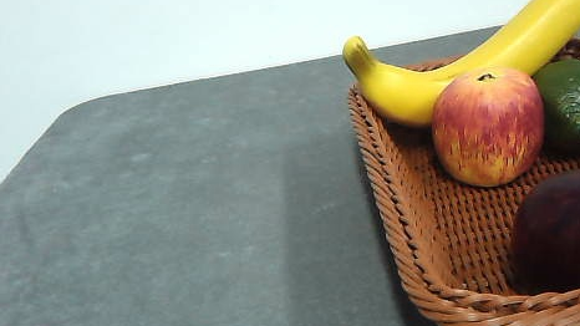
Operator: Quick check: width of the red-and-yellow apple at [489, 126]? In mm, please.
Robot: 67 mm
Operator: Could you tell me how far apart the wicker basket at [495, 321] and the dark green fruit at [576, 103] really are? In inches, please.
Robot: 8.5 in
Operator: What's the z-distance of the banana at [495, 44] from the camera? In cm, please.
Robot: 40.6 cm
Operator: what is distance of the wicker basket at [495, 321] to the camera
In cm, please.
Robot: 20.6 cm
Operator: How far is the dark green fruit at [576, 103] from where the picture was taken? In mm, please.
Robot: 360 mm
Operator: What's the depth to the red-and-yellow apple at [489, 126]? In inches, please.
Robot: 13.4 in
